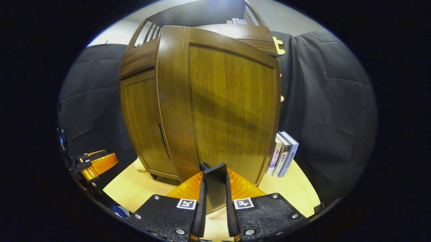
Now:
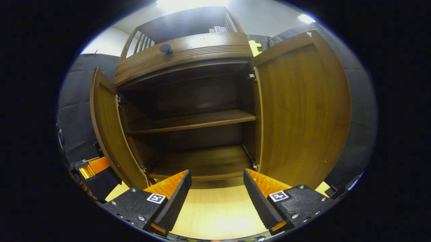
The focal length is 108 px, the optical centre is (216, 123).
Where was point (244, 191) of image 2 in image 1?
hidden
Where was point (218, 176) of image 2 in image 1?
hidden
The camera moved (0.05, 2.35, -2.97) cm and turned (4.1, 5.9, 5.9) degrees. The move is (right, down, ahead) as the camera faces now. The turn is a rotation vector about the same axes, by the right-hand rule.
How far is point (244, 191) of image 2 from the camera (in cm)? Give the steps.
Match in image 1: hidden, so can't triangulate
Estimated depth ≈ 38.5 cm
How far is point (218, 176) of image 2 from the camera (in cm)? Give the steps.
Match in image 1: hidden, so can't triangulate
Estimated depth ≈ 40.8 cm
